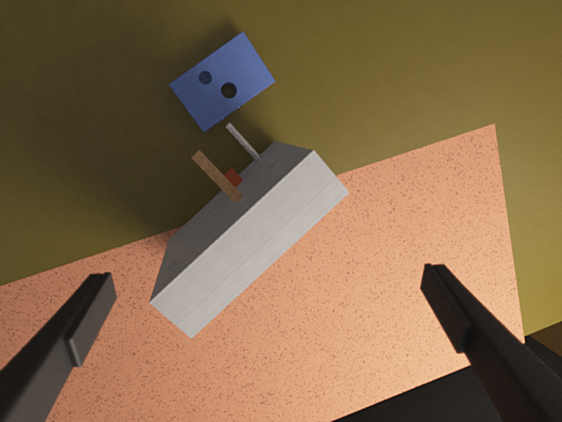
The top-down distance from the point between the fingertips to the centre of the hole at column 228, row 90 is 7.9 centimetres.
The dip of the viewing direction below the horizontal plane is 74°.
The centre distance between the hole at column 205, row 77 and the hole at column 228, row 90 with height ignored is 2.4 centimetres.
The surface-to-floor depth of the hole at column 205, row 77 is 0.8 centimetres.
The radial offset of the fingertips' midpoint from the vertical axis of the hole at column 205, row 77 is 9.1 centimetres.
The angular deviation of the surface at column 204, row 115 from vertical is 90°.
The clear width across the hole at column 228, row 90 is 1.5 centimetres.
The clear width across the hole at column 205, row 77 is 1.2 centimetres.
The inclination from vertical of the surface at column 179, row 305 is 90°.
